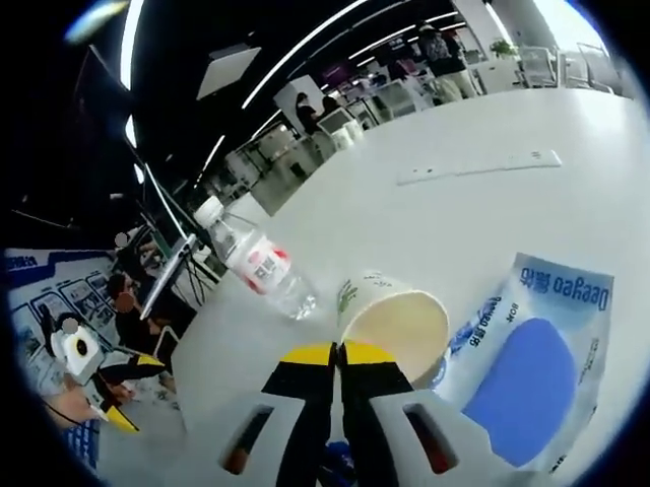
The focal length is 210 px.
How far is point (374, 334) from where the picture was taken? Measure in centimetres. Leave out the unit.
10.5
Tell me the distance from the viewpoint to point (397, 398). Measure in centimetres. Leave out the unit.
5.5
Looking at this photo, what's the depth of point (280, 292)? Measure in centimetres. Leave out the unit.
22.5
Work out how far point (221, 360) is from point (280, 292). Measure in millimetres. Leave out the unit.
198
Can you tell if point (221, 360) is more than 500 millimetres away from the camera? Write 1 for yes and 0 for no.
0
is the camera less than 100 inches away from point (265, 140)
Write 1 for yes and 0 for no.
0
